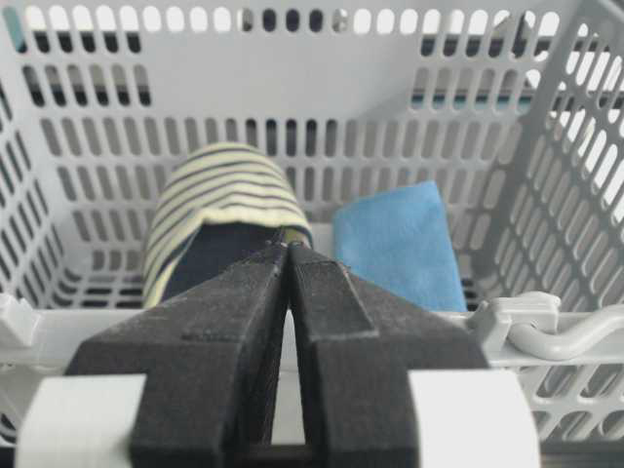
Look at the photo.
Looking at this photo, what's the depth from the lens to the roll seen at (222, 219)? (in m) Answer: 0.417 m
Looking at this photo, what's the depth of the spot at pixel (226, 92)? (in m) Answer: 0.481 m
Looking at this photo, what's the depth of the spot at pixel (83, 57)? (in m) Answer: 0.466 m
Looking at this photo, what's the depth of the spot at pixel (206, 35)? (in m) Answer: 0.449 m
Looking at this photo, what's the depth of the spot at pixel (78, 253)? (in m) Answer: 0.582 m
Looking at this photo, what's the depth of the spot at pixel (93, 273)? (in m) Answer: 0.581 m
